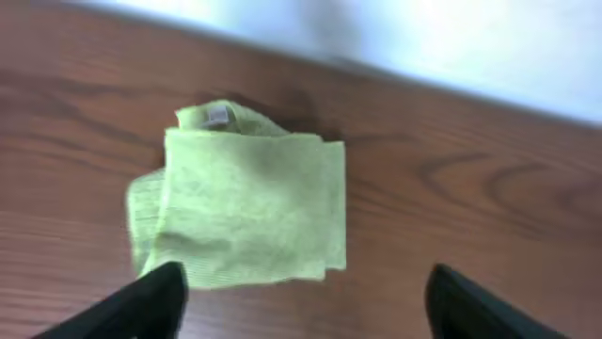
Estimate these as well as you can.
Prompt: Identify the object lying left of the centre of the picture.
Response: It is a folded light green cloth.

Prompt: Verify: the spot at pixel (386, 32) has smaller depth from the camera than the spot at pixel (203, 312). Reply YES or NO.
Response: NO.

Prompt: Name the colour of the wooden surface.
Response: Dark reddish brown

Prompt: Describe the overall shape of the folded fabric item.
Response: It is roughly rectangular, with uneven edges.

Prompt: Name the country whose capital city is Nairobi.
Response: Nairobi is the capital of Kenya.

